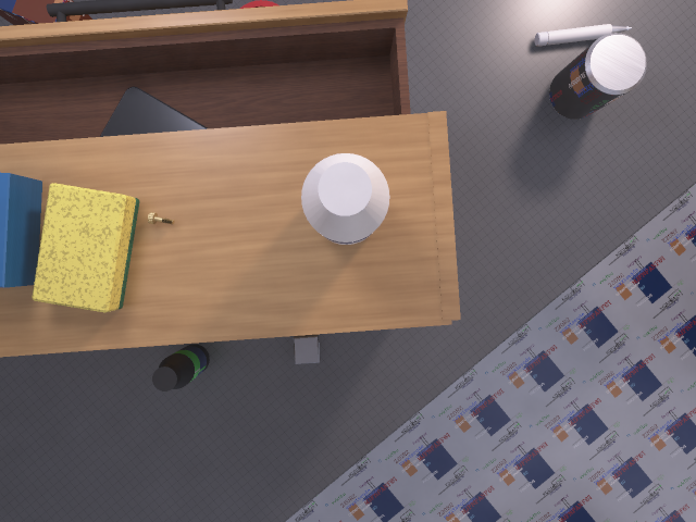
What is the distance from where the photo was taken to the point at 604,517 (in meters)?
1.474

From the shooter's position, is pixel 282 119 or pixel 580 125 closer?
pixel 282 119

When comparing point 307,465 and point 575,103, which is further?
point 307,465

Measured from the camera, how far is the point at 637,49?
56.0 centimetres

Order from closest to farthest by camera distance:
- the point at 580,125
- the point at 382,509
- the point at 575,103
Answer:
the point at 575,103 < the point at 580,125 < the point at 382,509

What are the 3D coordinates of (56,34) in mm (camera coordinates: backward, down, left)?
(-402, -194, 249)

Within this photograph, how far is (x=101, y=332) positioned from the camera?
1.274ft

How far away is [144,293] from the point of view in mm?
388

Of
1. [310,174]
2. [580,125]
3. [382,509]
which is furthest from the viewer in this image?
[382,509]

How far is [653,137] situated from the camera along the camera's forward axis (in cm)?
67.1

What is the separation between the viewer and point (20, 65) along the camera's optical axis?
0.436 meters

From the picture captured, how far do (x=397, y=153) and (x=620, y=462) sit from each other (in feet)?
5.032

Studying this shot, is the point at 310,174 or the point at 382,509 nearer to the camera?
the point at 310,174

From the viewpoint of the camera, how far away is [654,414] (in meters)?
1.470

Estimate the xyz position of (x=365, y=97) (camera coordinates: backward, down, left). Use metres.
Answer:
(-0.473, -0.164, -0.018)

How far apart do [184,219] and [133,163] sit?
62 mm

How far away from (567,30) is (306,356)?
579mm

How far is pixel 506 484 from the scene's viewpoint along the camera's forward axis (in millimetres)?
1474

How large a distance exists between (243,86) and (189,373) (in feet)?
1.161

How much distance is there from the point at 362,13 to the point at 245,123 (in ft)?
0.506

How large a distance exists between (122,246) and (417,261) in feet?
0.769

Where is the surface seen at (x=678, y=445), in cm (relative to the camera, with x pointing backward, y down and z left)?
(-147.1, 57.6, -103.0)

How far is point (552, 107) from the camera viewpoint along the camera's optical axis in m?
0.667
